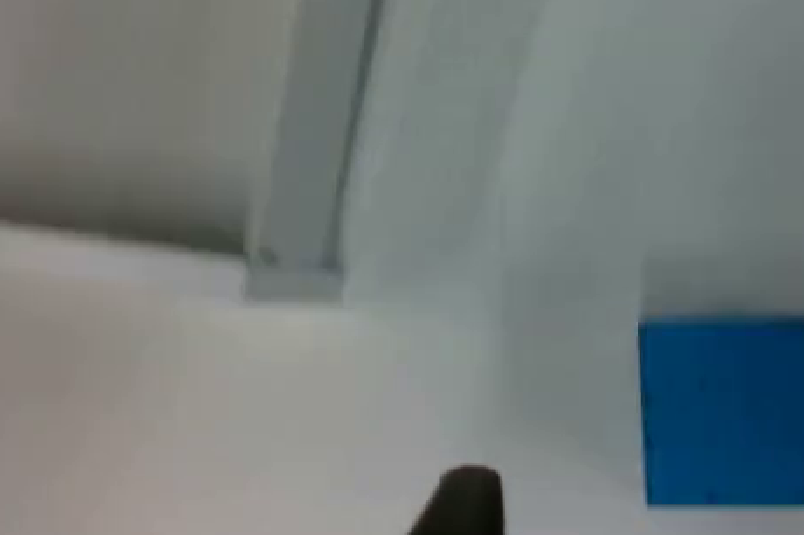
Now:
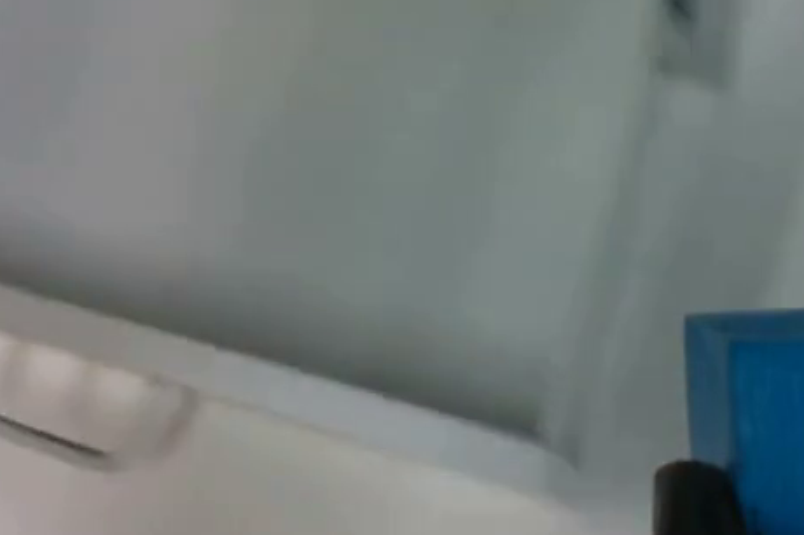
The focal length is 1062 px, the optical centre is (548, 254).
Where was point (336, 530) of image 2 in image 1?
[114, 351]
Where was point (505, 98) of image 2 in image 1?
out of view
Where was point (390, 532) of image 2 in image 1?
[167, 345]
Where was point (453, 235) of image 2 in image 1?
[190, 41]
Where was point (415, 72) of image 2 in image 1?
out of view
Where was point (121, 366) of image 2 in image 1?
out of view
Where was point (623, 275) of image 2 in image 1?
[367, 59]
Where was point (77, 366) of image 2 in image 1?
out of view
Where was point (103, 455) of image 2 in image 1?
out of view
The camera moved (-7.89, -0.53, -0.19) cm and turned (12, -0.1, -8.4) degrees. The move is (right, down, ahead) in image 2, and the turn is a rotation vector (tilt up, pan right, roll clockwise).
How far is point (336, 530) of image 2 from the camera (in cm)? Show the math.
Same point in image 1: (114, 351)
Lens distortion: small
Without the rotation = (114, 351) rotated by (-12, 0.1, 8.4) degrees = (74, 514)
Disparity in x = 74 - 336 = -262 px
Pixels from centre = 74 - 548 = -474 px
Depth = (focal length * move right - pixels from centre * move ahead) / disparity = (1062 * (-7.89) - (-474) * (-0.19)) / (-262) = (-8379.18 - 90.06) / (-262) = -8469.24 / (-262) = 32.3 cm
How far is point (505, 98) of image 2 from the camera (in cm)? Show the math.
Same point in image 1: out of view, so can't triangulate
Estimated depth ~ 38.6 cm
